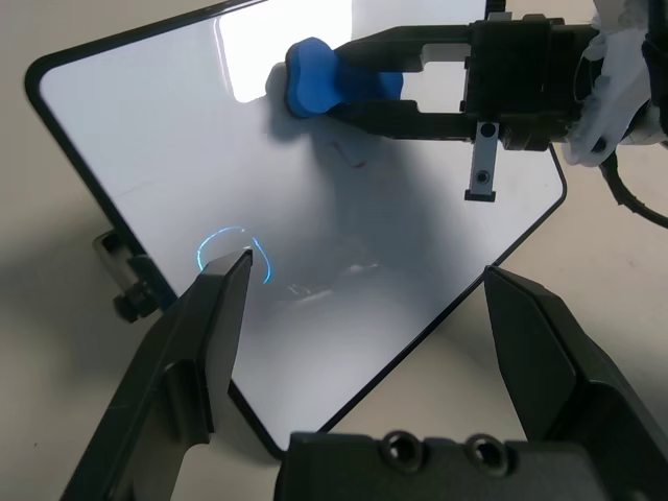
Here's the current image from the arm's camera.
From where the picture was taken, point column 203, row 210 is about 197mm away.
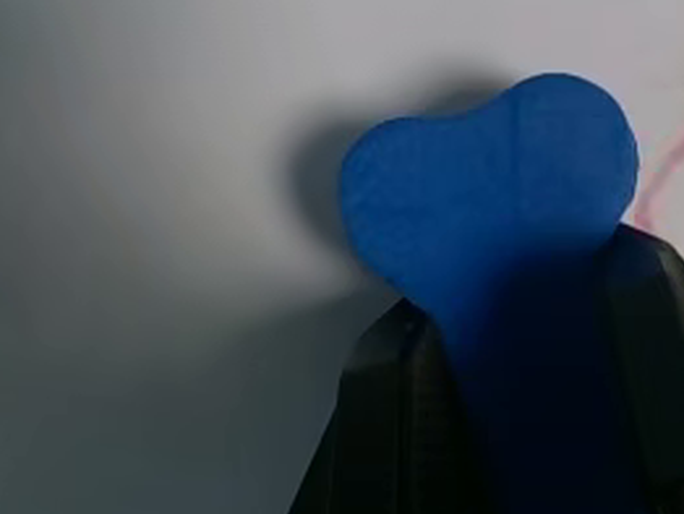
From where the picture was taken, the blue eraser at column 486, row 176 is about 123mm away.
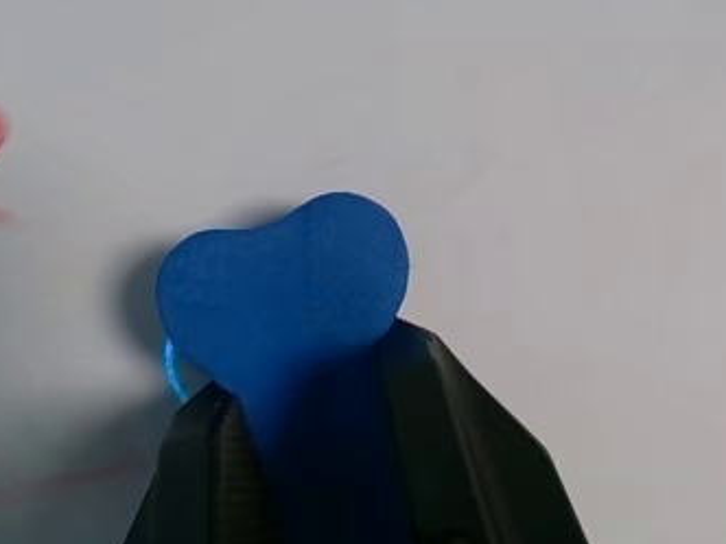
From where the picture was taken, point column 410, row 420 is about 102mm away.
